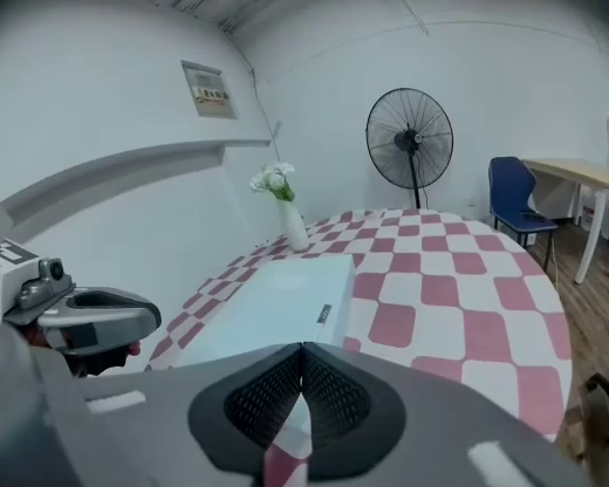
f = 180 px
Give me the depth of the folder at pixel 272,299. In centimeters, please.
30.8 cm.
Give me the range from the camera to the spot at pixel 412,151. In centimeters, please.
117.2 cm.
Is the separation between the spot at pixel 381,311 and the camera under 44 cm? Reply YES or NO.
YES.
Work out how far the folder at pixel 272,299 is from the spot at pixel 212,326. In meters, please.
0.125 m.
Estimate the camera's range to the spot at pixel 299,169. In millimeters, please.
1825 mm.
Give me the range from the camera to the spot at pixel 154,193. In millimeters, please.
853 mm.
